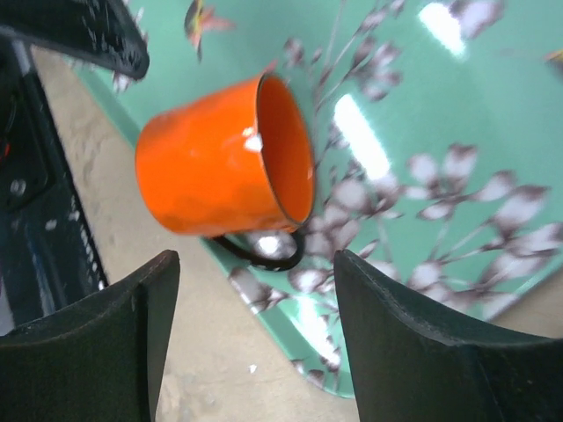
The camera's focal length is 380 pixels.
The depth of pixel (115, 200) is 33 cm.
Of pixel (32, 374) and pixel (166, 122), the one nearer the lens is pixel (32, 374).
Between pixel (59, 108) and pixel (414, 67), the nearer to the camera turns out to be pixel (414, 67).
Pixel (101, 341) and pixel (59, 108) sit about 36 cm from each other.
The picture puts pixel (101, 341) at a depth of 8 cm.
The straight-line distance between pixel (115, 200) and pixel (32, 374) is 30 cm.
